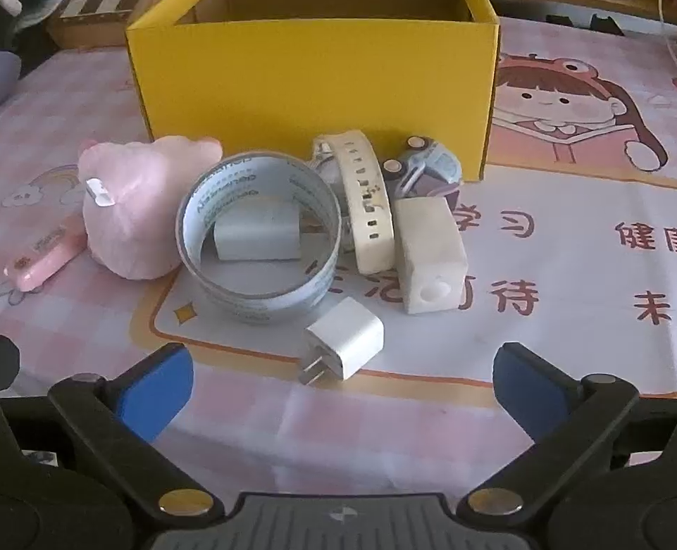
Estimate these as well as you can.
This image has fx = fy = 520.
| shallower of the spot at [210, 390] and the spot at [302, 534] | the spot at [302, 534] |
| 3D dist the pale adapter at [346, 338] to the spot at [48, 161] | 12.9 inches |
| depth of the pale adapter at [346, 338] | 9.5 inches |
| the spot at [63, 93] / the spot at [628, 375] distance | 22.6 inches |
